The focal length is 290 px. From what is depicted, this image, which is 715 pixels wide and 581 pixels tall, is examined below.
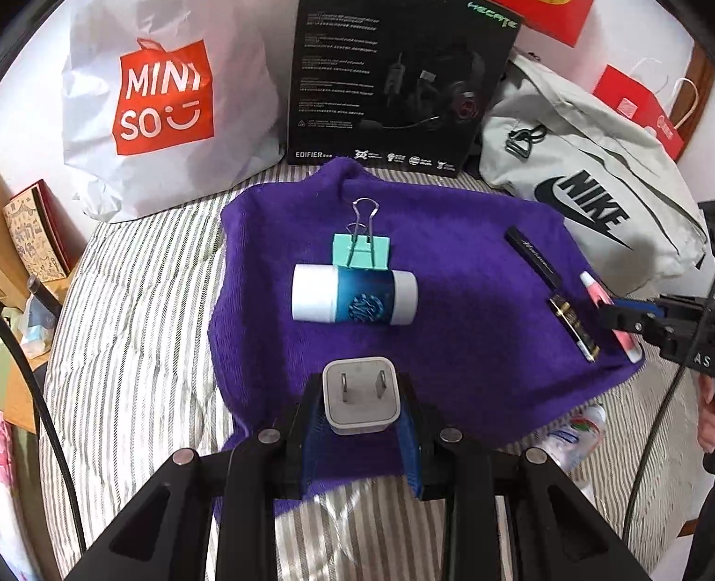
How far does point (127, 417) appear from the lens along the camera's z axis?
0.13 m

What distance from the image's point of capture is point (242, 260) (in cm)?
17.5

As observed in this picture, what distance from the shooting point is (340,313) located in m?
0.17

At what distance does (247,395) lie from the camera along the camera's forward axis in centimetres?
12.7

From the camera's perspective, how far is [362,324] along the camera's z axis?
0.19 metres

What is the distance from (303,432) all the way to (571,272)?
0.31 metres

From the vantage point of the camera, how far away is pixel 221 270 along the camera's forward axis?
8.21 inches

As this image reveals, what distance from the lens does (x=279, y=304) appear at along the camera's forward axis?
19.1 cm

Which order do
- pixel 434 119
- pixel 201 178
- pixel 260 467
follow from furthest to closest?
pixel 434 119, pixel 201 178, pixel 260 467

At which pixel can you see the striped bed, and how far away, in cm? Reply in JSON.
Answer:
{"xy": [142, 311], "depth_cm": 17.7}

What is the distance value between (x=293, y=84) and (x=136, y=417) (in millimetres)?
301

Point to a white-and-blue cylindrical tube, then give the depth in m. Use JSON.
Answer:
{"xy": [354, 295], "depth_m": 0.168}

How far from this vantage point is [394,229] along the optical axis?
250mm

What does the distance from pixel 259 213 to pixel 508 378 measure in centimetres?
22.7

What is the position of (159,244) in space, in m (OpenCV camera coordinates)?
(-0.178, -0.044, 0.214)

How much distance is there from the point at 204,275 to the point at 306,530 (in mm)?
194

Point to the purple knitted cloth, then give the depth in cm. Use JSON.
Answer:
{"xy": [456, 283], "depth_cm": 22.7}

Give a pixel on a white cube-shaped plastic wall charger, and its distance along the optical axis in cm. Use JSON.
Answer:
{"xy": [361, 400], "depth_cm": 9.8}

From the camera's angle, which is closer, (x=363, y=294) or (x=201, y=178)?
(x=363, y=294)

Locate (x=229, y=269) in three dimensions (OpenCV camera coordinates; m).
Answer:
(-0.081, -0.014, 0.169)

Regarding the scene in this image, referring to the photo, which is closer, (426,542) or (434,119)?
(426,542)
